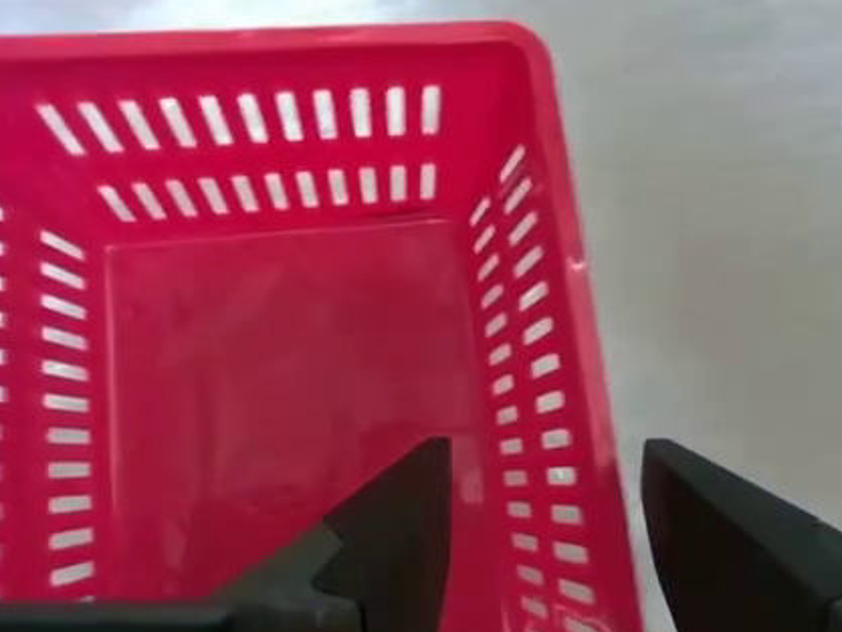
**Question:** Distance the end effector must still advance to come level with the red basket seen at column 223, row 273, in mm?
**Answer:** ~63 millimetres.

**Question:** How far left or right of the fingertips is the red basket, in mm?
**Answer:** Left 77 millimetres.

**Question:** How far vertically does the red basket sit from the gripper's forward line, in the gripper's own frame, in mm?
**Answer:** Up 18 millimetres.

